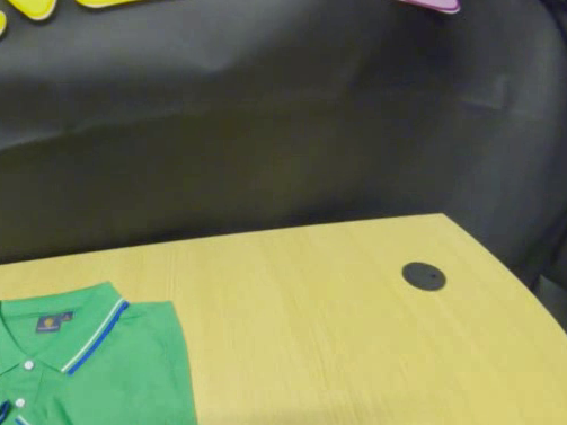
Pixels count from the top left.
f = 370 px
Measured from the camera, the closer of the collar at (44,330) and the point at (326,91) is the collar at (44,330).
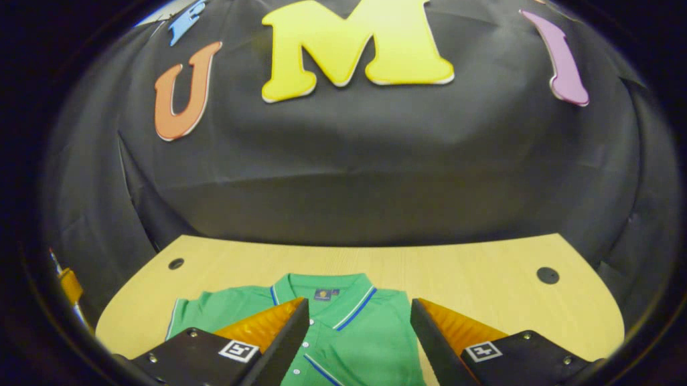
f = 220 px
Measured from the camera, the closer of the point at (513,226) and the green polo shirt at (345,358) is the green polo shirt at (345,358).
